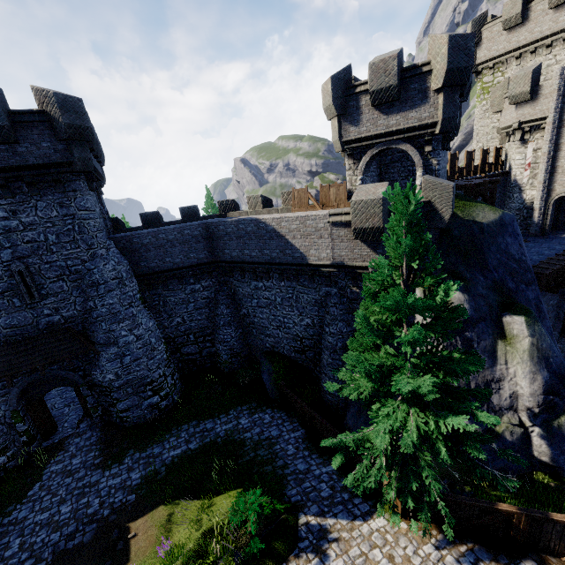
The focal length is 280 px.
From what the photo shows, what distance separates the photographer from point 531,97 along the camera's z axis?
1997 cm

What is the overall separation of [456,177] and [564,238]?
8646 mm

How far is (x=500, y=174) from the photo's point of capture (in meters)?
23.1

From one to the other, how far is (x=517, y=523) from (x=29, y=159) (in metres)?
22.2

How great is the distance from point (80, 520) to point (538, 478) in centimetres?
1886

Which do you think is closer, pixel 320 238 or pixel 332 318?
pixel 320 238

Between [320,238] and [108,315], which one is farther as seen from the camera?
[108,315]

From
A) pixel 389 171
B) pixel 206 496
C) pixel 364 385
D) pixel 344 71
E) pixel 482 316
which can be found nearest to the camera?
pixel 364 385

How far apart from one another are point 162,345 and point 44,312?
6.14 m

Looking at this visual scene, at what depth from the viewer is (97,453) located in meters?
14.9

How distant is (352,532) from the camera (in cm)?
882

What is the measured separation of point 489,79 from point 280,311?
28.7 m

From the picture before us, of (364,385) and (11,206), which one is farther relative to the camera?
(11,206)

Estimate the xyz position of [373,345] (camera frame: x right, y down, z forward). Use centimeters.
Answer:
(327, 226, 1010)

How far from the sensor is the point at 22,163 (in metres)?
12.4

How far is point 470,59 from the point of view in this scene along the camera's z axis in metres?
12.2

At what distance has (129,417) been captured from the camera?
54.3 feet

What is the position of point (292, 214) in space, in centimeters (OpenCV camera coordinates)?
(52, -346, 1446)

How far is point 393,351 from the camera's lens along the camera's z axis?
9609mm

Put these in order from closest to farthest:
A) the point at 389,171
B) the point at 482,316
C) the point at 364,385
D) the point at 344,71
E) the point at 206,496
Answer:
the point at 364,385, the point at 206,496, the point at 482,316, the point at 344,71, the point at 389,171

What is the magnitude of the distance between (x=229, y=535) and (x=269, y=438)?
5.68 metres

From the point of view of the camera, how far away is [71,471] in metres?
14.1

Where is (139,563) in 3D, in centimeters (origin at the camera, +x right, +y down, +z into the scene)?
(-513, 1005, 1010)
